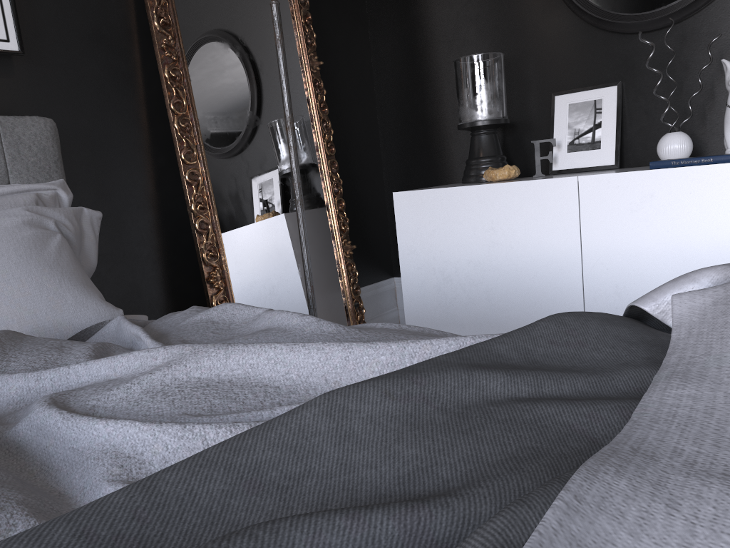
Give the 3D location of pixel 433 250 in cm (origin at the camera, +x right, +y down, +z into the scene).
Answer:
(33, -18, 305)

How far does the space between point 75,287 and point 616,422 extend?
1427 millimetres

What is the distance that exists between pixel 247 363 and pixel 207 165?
2.00 m

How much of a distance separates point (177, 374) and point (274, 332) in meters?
0.32

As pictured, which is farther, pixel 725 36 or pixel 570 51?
pixel 570 51

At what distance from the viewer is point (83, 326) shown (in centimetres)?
162

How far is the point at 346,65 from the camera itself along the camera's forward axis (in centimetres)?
364

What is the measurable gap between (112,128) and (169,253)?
1.84 ft

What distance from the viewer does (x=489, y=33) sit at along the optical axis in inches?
132

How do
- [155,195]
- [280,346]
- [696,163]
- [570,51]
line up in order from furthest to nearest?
[570,51], [155,195], [696,163], [280,346]

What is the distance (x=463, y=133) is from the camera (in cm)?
355

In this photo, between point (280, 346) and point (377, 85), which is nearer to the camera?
point (280, 346)

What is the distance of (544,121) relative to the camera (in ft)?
10.7

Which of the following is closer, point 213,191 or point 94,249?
point 94,249

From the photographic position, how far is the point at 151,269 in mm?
2692

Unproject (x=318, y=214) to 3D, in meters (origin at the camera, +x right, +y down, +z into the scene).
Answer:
(-0.24, -0.37, 3.28)

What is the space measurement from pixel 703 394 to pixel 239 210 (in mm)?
2468

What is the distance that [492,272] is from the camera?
2874mm

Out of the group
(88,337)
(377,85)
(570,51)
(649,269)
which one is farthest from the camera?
(377,85)

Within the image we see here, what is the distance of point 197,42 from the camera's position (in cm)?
276

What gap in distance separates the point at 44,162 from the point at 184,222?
0.72 meters

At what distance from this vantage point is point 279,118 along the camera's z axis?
311cm

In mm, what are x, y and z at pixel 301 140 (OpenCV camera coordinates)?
(-325, -741, 3216)
